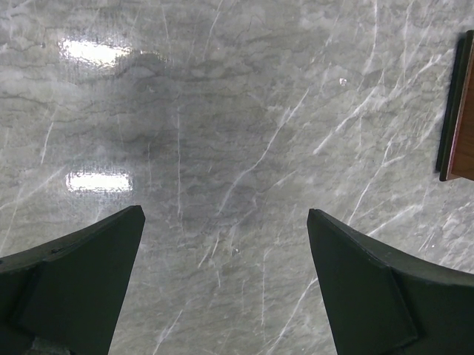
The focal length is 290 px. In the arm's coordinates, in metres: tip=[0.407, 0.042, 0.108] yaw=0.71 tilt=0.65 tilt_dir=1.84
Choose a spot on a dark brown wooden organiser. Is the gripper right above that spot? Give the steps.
Dark brown wooden organiser: pixel (455, 164)
Where the gripper would land: (193, 167)
Offset right in the image: about 0.269 m
Offset up in the image: about -0.011 m
Image right, in the arm's axes = (cos(yaw), sin(yaw)) = (cos(0.71), sin(0.71)) = (0.758, 0.652)
Image up, in the arm's axes = (-sin(yaw), cos(yaw)) = (-0.652, 0.758)
Move = offset right * image right + offset up * image up = 0.269 * (0.758, 0.652) + (-0.011) * (-0.652, 0.758) = (0.211, 0.167) m
New position = tip + move = (0.407, 0.042) + (0.211, 0.167) = (0.618, 0.209) m
Length of the move = sqrt(0.211^2 + 0.167^2) = 0.269 m
Lined up (within 0.02 m)? 0.269 >= 0.02, so no
